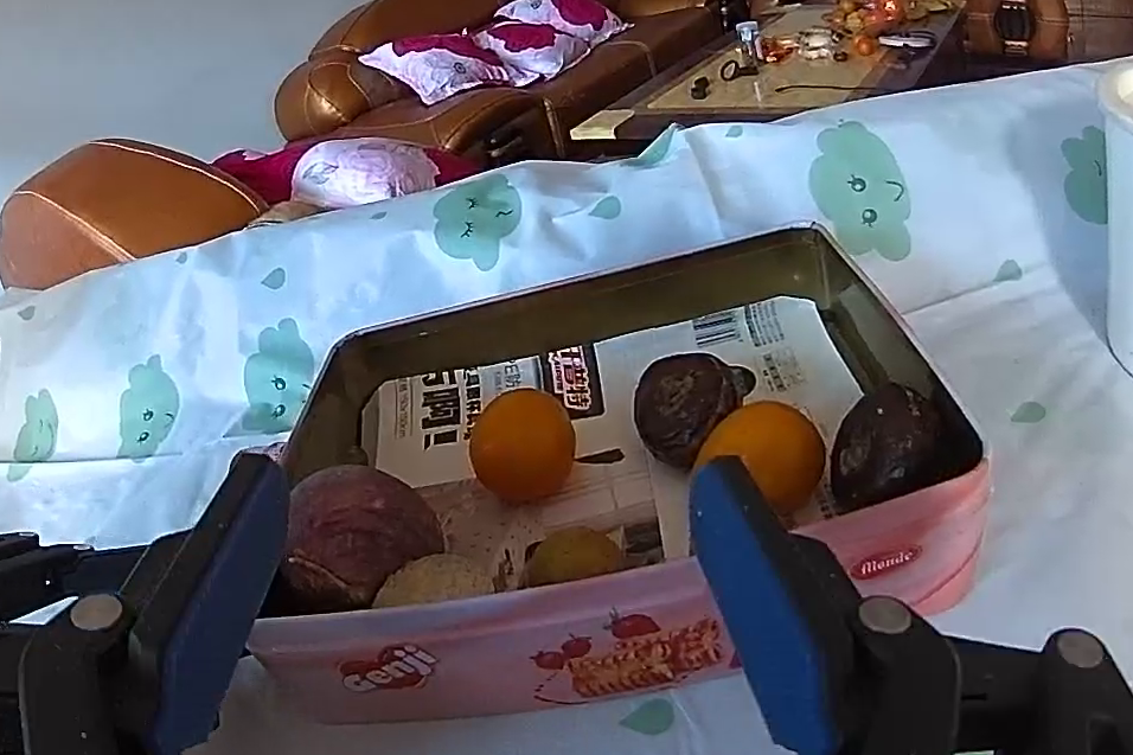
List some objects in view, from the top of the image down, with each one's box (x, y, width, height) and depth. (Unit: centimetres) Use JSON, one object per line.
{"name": "coffee table", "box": [570, 4, 392, 154], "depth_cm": 173.1}
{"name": "pink floral pillow", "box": [471, 20, 119, 65], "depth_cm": 264.7}
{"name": "pink floral pillow", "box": [360, 33, 156, 72], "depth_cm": 242.2}
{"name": "pink floral pillow", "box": [290, 136, 186, 73], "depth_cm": 142.7}
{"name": "pink tin box", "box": [249, 226, 741, 497], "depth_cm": 15.2}
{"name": "dark purple fruit", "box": [633, 353, 109, 118], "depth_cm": 22.8}
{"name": "dark purple fruit", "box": [831, 382, 112, 129], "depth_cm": 17.1}
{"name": "orange fruit", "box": [468, 389, 108, 115], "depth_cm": 23.3}
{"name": "orange fruit", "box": [694, 399, 133, 115], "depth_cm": 18.9}
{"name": "dark purple fruit", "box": [282, 465, 164, 148], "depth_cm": 19.0}

